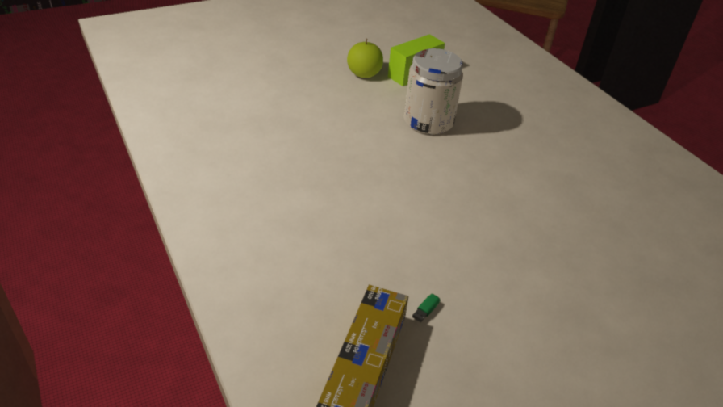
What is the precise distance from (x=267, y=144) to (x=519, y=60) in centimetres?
52.4

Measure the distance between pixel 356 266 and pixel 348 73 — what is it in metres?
0.453

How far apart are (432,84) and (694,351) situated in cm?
47.8

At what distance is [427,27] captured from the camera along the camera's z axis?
4.096 ft

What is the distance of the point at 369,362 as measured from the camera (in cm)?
61.6

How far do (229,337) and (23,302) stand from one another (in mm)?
1382

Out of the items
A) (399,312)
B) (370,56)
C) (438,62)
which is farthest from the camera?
(370,56)

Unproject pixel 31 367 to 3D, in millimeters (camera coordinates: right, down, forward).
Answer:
(-814, 404, 1558)

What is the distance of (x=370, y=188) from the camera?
2.855ft

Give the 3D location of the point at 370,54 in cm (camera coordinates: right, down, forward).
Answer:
(1.5, -24.7, 105.1)

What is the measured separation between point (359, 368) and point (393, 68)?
610 millimetres

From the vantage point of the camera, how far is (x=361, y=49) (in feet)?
3.454

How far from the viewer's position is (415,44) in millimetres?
1076

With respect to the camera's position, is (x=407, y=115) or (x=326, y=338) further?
(x=407, y=115)

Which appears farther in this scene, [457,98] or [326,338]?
[457,98]

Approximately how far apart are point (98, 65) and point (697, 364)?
3.224 feet

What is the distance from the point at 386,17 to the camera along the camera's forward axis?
4.176ft

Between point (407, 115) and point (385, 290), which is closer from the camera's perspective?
point (385, 290)

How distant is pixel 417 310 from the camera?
70.6cm

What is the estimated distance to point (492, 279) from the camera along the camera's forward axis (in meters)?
0.757

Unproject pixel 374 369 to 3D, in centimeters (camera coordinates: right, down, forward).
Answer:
(1.2, 16.0, 61.0)

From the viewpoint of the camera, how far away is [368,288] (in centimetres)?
68.6

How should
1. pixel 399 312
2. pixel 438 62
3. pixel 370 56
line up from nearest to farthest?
pixel 399 312
pixel 438 62
pixel 370 56
